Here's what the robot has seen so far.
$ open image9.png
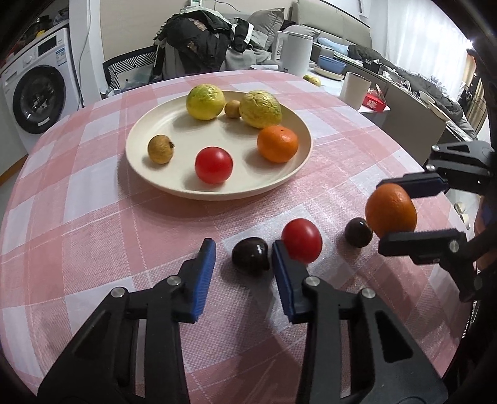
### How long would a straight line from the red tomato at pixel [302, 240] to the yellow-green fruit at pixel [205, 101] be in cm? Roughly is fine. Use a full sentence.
The yellow-green fruit at pixel [205, 101] lies at a distance from the red tomato at pixel [302, 240] of about 18cm.

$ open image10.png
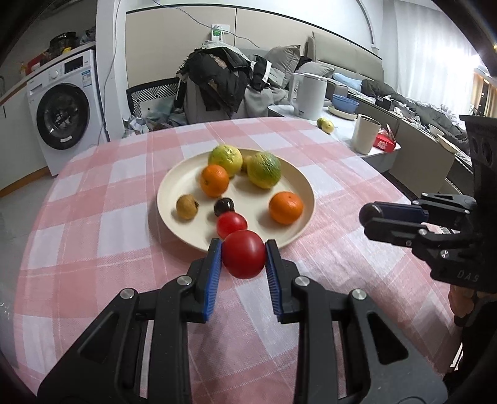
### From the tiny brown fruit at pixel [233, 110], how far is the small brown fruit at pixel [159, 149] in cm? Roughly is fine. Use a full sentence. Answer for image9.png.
Measured point to point, the tiny brown fruit at pixel [233, 110] and the small brown fruit at pixel [159, 149] are 11cm apart.

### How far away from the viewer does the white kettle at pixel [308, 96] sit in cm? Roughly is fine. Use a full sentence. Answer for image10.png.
The distance between the lens and the white kettle at pixel [308, 96] is 77cm.

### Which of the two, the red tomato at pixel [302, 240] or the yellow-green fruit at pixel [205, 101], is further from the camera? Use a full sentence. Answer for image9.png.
Of the pair the red tomato at pixel [302, 240] and the yellow-green fruit at pixel [205, 101], the one farther out is the yellow-green fruit.

